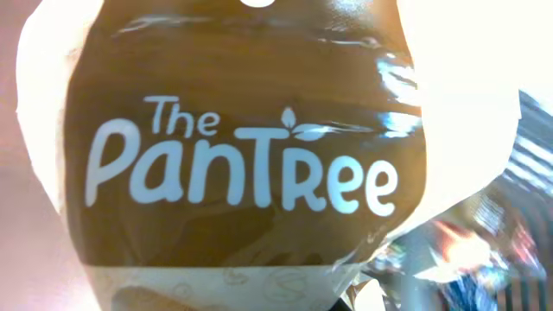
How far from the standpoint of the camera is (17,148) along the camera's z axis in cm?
37.9

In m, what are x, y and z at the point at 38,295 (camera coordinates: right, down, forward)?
(-0.287, 0.168, 0.333)

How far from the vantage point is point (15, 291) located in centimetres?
32.8

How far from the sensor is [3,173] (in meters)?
0.365

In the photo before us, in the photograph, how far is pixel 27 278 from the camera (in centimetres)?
33.6

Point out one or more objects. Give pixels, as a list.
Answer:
- brown packet (242, 155)

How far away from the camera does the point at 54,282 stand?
13.51 inches

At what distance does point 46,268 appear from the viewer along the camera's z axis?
34.6cm

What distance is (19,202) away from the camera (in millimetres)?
360

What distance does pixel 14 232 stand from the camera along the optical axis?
34.8 cm

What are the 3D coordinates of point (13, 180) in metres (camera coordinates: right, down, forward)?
(-0.349, 0.033, 0.365)
